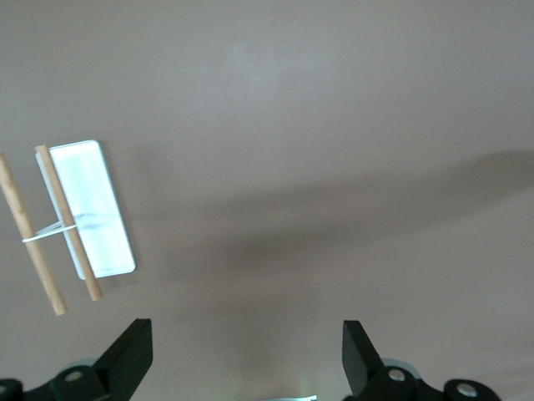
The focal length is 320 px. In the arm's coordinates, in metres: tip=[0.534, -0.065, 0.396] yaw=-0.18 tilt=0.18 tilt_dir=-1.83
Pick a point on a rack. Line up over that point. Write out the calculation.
Rack: at (70, 219)
Where the gripper would land: (266, 178)
Gap right in the image ≈ -0.278 m
Gap up in the image ≈ -0.033 m
Image right, in the arm's axes = (cos(yaw), sin(yaw)) = (cos(-0.18), sin(-0.18)) = (0.984, -0.179)
Image up, in the arm's axes = (-sin(yaw), cos(yaw)) = (0.179, 0.984)
Move = gap right × image right + gap up × image up = -0.278 × (0.984, -0.179) + (-0.033) × (0.179, 0.984) = (-0.279, 0.017) m
New position = tip + move = (0.534, -0.065) + (-0.279, 0.017) = (0.255, -0.048) m
Distance to move = √((-0.279)² + 0.017²) = 0.280 m
Lined up already (within 0.02 m)? 0.280 ≥ 0.02, so no
